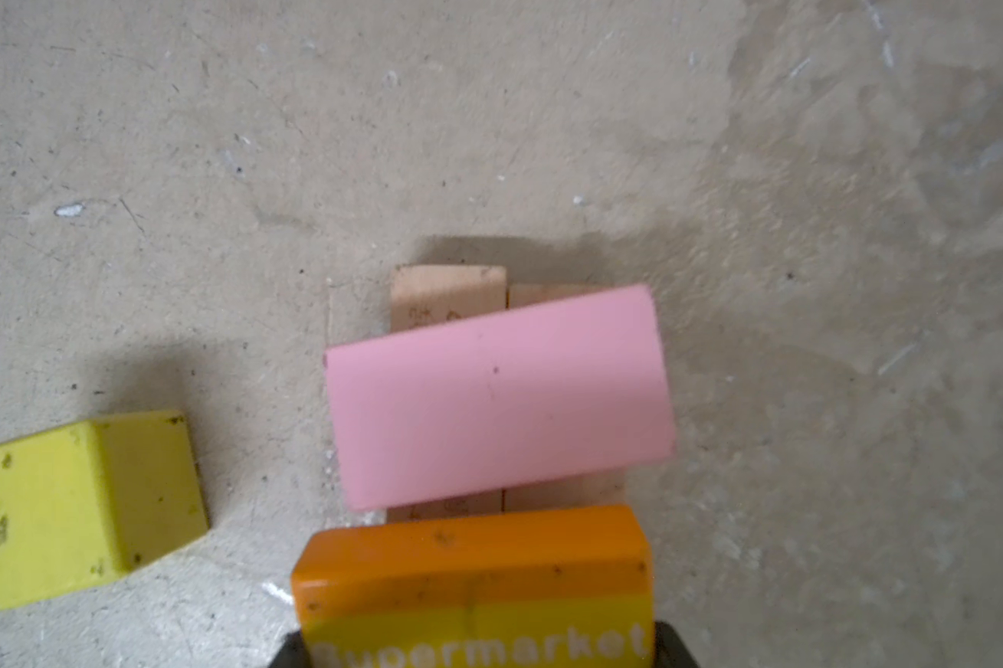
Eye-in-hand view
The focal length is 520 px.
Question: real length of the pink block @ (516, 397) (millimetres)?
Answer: Maybe 59mm.

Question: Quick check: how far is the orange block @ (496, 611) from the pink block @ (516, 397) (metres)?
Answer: ~0.033m

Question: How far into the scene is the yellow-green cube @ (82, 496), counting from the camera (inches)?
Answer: That's 3.9in.

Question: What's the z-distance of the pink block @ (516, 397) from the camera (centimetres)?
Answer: I'd estimate 9.1cm.

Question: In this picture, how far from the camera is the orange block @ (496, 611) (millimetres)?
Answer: I'd say 83mm.

